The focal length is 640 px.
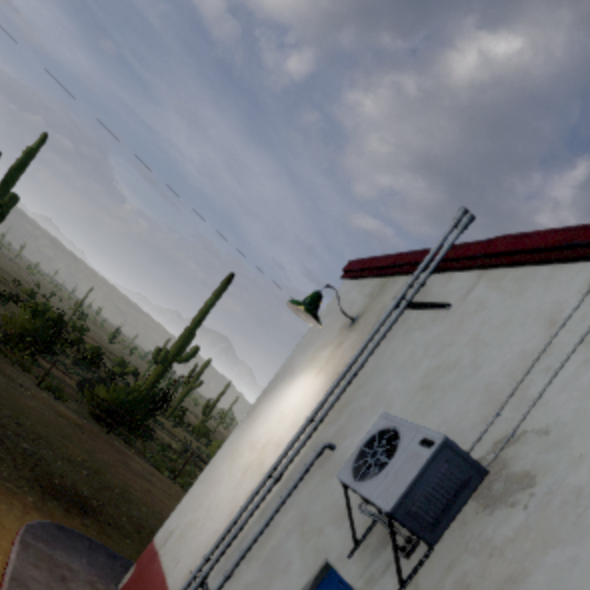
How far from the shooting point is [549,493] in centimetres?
322

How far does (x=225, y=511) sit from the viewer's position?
628 centimetres

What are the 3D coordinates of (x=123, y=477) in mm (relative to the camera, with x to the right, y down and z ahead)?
(-3910, 4176, 13787)

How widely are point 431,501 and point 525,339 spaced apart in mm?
1419

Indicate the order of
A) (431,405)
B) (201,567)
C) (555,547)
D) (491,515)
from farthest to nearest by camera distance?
(201,567), (431,405), (491,515), (555,547)

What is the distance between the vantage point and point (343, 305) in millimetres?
7711

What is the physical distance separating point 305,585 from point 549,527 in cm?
191

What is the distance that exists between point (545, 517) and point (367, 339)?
10.2 feet

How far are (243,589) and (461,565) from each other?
228 centimetres

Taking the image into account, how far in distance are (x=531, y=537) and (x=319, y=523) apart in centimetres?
197

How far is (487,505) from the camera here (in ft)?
11.4

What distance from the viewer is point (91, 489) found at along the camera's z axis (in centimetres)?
1075

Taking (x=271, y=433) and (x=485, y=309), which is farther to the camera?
(x=271, y=433)

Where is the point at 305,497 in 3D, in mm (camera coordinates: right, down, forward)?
(85, 1716, 5165)

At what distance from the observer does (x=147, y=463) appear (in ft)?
64.8

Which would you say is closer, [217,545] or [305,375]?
[217,545]

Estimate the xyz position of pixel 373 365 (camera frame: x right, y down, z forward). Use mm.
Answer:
(705, 689, 5915)

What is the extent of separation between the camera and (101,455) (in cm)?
1458

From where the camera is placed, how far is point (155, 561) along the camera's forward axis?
6882 millimetres

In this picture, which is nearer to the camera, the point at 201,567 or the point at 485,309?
the point at 485,309

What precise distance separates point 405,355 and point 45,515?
5602 millimetres

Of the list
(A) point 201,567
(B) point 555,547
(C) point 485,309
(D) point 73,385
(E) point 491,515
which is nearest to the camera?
(B) point 555,547

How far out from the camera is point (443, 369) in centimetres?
490
